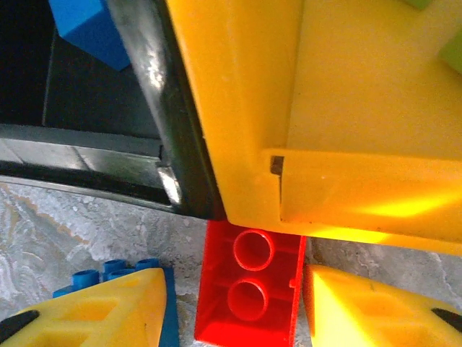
So how far away from us is the upside-down red brick at [251, 289] in this picture? No need to be exact. Write numbers in words. four inches
Distance from the spot at pixel [54, 12] to the upside-down red brick at [251, 289]? No need to be exact. Write numbers in words. five inches
Compared with the spot at pixel [54, 12], is the spot at pixel [61, 64] farther from the camera? (Y/N) Y
